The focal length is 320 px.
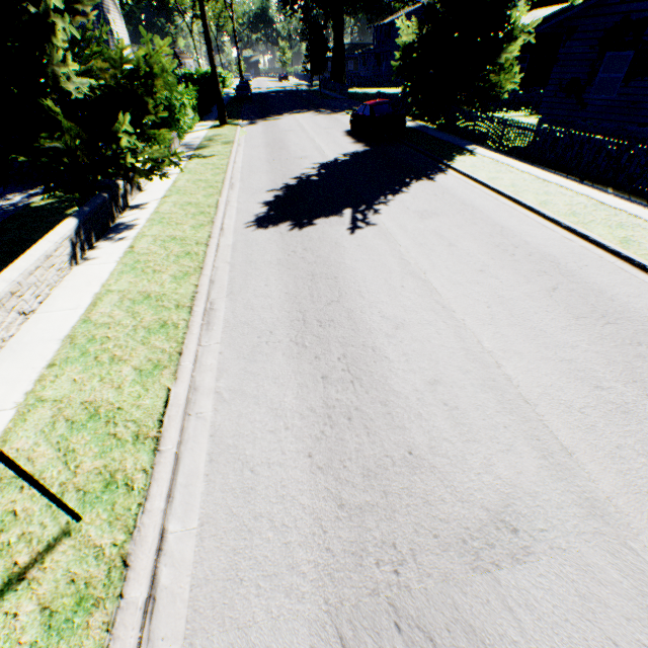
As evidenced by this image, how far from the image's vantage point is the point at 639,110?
13.4 meters

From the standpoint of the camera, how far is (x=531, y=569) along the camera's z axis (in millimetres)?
2809

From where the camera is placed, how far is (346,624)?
2572 millimetres

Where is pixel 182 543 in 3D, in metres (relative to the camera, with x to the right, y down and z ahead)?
(-1.33, 2.06, 3.05)

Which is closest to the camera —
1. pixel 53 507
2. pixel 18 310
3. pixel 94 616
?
pixel 94 616

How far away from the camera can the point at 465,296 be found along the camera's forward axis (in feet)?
19.8

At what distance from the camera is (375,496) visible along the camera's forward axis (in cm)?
331

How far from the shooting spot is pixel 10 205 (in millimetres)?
10922

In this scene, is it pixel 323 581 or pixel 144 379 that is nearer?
pixel 323 581

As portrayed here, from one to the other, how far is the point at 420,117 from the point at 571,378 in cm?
2351

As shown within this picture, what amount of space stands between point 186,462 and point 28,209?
39.0 ft

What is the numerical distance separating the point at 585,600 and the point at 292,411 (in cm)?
317

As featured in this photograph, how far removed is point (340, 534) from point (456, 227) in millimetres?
7824

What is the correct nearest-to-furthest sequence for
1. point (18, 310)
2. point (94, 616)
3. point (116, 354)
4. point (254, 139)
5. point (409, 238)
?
point (94, 616) → point (116, 354) → point (18, 310) → point (409, 238) → point (254, 139)

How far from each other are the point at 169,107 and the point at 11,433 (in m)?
18.2

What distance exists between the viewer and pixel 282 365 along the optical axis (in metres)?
4.80

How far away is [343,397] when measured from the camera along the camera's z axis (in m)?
4.30

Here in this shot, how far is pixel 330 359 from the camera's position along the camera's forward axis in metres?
4.85

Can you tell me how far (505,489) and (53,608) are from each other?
4.16 metres

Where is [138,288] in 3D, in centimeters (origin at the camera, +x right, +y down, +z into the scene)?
(-366, -71, 639)

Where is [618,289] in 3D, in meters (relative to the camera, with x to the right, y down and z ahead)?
(5.56, -0.66, 6.12)

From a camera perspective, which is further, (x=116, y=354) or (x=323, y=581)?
(x=116, y=354)

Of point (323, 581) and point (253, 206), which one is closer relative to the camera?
point (323, 581)
